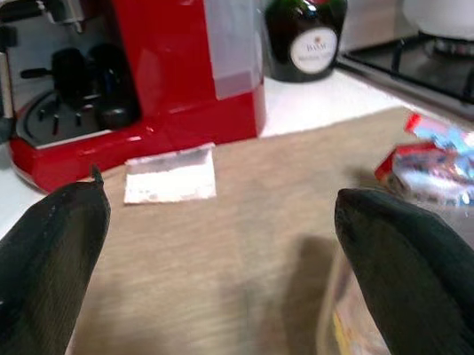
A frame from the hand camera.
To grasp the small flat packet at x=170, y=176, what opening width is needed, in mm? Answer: Approximately 74 mm.
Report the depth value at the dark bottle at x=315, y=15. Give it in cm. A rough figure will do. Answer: Approximately 41 cm.
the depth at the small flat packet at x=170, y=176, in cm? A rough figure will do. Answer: Approximately 30 cm.
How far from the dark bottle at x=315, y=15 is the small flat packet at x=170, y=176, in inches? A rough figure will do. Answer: Approximately 11 in.
